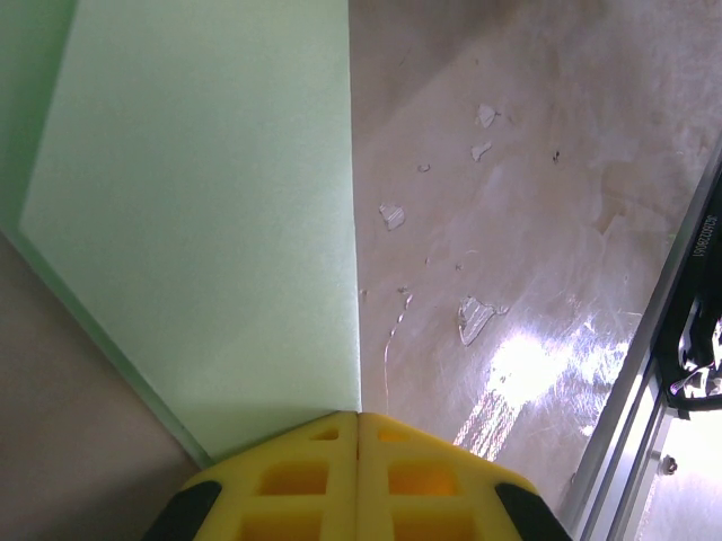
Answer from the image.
Which would the camera see as farther away: the spot at pixel x=595, y=35 or the rail at x=632, y=384? Answer in a sentence.
Of the spot at pixel x=595, y=35 and the rail at x=632, y=384, the one farther from the camera is the rail at x=632, y=384.
The spot at pixel x=304, y=471 is how far from the camera? Give it in meters. Answer in a sentence.
In camera coordinates, the spot at pixel x=304, y=471 has a depth of 0.072 metres.
How far away from the viewer does the sheet at x=204, y=225 sit? Give it in meters. Answer in a sentence.
The distance from the camera to the sheet at x=204, y=225 is 0.069 metres.
Estimate the distance from the camera to the spot at pixel x=240, y=185. Give it in meters. Answer in a sentence.
From where the picture was taken, the spot at pixel x=240, y=185 is about 0.072 metres away.
How far is it from the rail at x=632, y=384 over to the sheet at x=204, y=225? Give it in meters. Answer in a sentence.
The sheet at x=204, y=225 lies at a distance from the rail at x=632, y=384 of about 0.228 metres.
